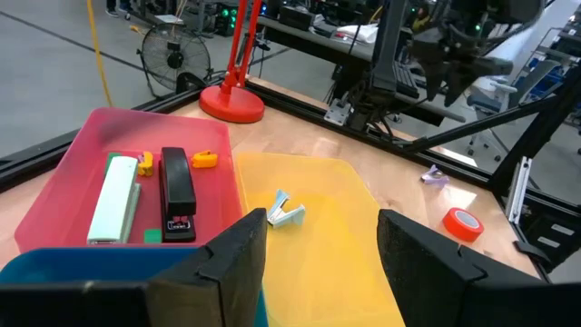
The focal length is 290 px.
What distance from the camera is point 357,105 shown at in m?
0.703

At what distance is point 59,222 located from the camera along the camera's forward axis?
29.7 cm

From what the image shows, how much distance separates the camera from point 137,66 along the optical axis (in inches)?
113.70

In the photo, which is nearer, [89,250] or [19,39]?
[89,250]

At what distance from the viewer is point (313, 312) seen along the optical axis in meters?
0.315

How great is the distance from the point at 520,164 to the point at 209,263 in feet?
2.541

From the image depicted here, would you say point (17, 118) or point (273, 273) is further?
point (17, 118)

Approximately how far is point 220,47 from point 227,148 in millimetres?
3600

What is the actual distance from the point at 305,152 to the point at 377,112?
23.0 centimetres

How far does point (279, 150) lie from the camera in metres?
0.585

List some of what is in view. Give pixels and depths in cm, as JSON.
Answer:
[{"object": "green-and-white stapler", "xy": [114, 200], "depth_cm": 30.9}, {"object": "silver stapler remover", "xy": [277, 216], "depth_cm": 40.1}, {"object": "black stapler", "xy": [178, 190], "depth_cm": 33.4}]

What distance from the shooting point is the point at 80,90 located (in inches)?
89.63

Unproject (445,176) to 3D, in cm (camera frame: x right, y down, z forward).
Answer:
(34.1, 2.2, 65.4)

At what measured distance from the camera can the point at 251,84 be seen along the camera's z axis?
0.806 m

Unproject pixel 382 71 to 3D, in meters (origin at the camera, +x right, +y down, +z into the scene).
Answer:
(0.204, -0.216, 0.665)

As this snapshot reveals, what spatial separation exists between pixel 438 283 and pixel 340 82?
1.008m

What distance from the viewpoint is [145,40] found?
241.9 centimetres
